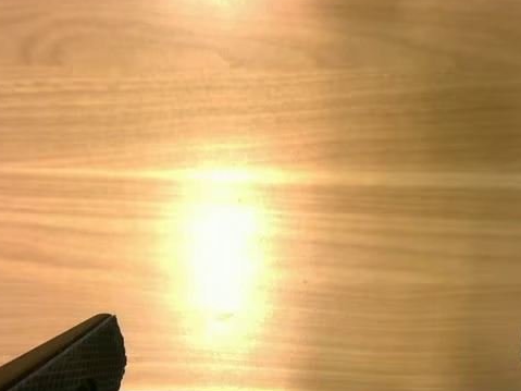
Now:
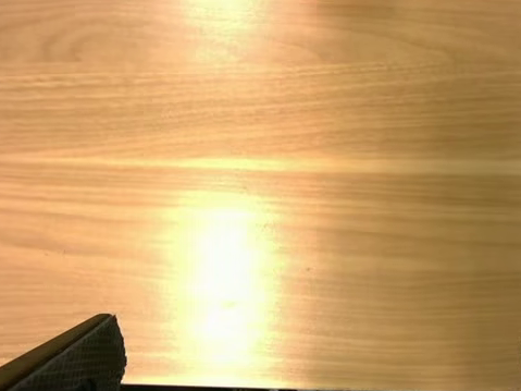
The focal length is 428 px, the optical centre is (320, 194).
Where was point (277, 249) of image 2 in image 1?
[274, 263]
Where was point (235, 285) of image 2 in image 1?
[231, 298]
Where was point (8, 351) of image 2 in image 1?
[5, 361]
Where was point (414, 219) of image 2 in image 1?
[413, 232]
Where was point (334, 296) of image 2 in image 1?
[331, 309]
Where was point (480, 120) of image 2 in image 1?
[484, 131]
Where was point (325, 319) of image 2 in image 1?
[322, 331]
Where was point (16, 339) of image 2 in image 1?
[13, 349]
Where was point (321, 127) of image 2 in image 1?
[318, 138]
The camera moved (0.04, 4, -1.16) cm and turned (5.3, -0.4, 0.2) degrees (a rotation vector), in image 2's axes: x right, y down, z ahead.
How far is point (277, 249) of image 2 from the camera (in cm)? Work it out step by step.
In image 1: (274, 263)
Lens distortion: small
Without the rotation = (274, 263) rotated by (-5.3, 0.4, -0.2) degrees = (276, 304)
Disparity in y = 304 - 249 = 55 px
Pixels from centre = 304 - 194 = 110 px
Depth = (focal length * move down - pixels from centre * move ahead) / disparity = (428 * 4 - 110 * (-1.16)) / 55 = (1712 - (-127.6)) / 55 = 1839.6 / 55 = 33.4 cm
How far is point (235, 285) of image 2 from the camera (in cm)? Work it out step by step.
In image 1: (231, 298)
Lens distortion: small
Without the rotation = (231, 298) rotated by (-5.3, 0.4, -0.2) degrees = (232, 341)
Disparity in y = 341 - 285 = 56 px
Pixels from centre = 341 - 194 = 147 px
Depth = (focal length * move down - pixels from centre * move ahead) / disparity = (428 * 4 - 147 * (-1.16)) / 56 = (1712 - (-170.52)) / 56 = 1882.52 / 56 = 33.6 cm
